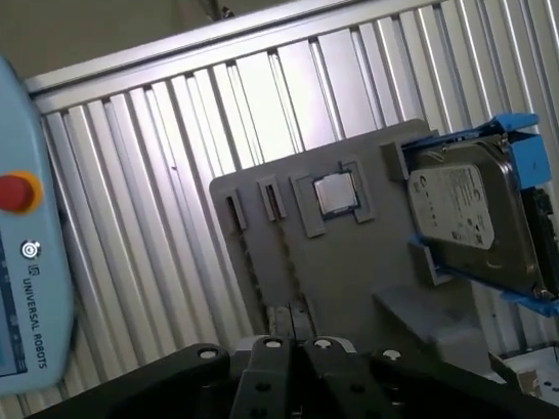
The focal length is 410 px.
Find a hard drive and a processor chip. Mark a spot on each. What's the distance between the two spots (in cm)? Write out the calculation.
Hard drive: pixel (469, 205), depth ≈ 27.1 cm
Processor chip: pixel (338, 195), depth ≈ 35.9 cm
Offset in the image plane ≈ 7.2 cm
Depth offset = 35.9 - 27.1 = 8.8 cm
Straight-line distance = √(offset in the image plane² + depth offset²) = √(7.2² + 8.8²) = 11.4 cm
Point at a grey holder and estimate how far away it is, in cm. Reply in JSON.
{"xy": [341, 262], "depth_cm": 37.3}
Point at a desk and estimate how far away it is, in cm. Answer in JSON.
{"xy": [137, 159], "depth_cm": 37.2}
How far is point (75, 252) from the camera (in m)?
0.374
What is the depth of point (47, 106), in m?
0.367
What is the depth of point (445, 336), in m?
0.242
